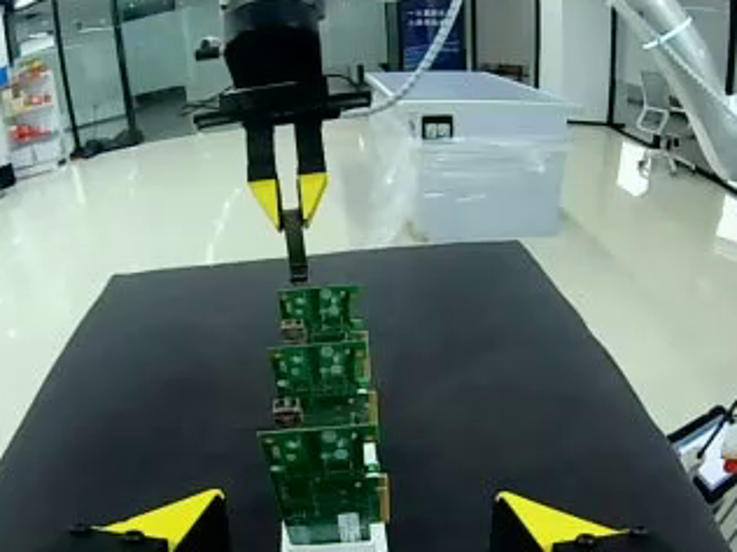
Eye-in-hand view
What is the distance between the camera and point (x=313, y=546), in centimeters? 32.7
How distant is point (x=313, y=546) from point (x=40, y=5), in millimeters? 6758
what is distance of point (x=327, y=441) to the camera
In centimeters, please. 25.5
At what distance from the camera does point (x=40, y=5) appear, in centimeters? 439.0
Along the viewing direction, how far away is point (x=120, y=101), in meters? 5.030
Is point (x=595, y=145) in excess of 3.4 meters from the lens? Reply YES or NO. YES.
